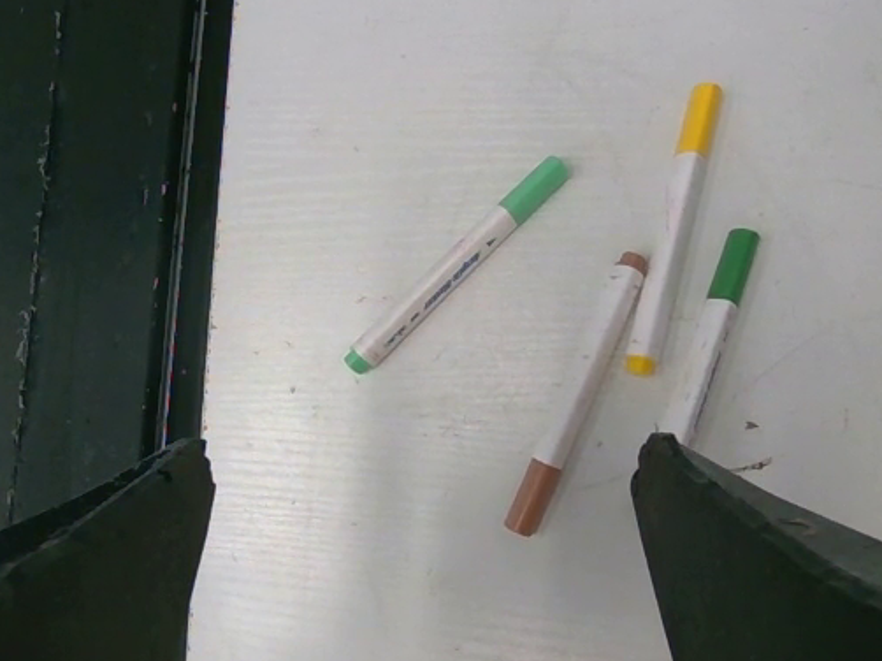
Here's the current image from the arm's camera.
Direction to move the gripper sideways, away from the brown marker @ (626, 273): left.
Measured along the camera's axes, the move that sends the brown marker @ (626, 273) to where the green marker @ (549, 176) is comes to 3 centimeters to the left, 4 centimeters up and 1 centimeter forward.
